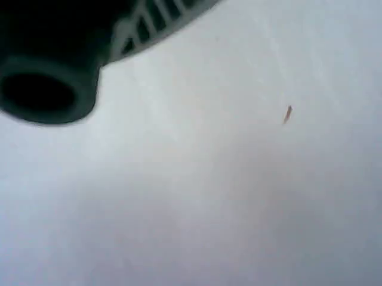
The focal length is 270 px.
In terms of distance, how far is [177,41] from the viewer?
174mm
